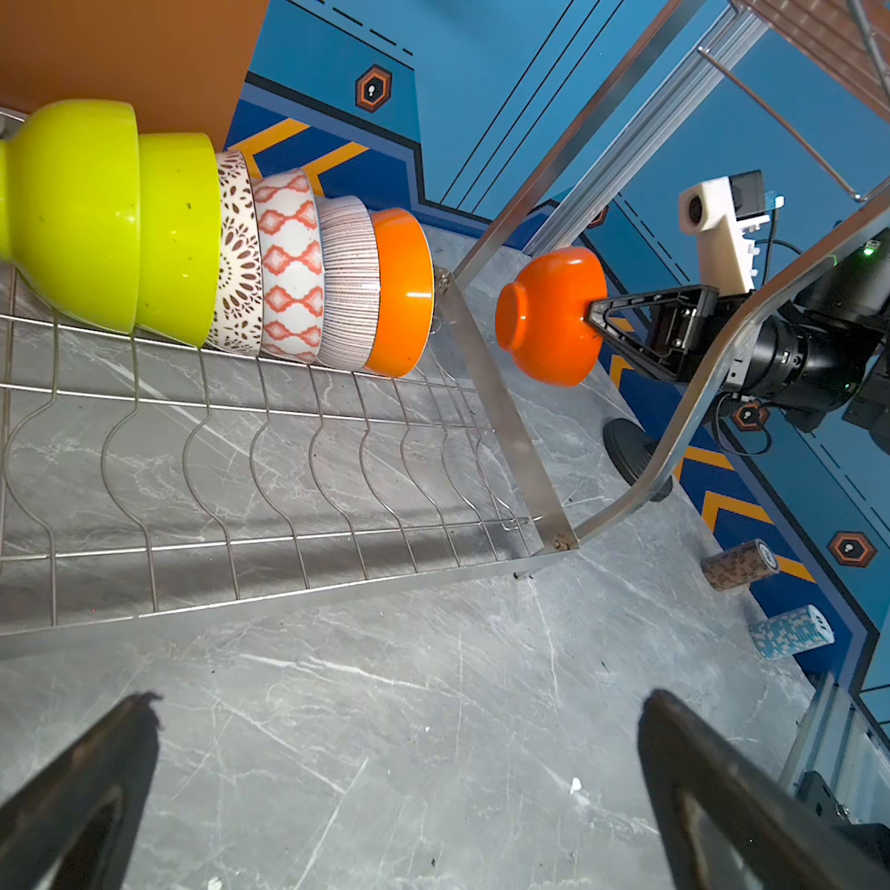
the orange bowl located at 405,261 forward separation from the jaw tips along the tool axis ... 27.8 cm.
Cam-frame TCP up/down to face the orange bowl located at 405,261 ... Up.
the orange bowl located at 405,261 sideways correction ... Right: 0.2 cm.
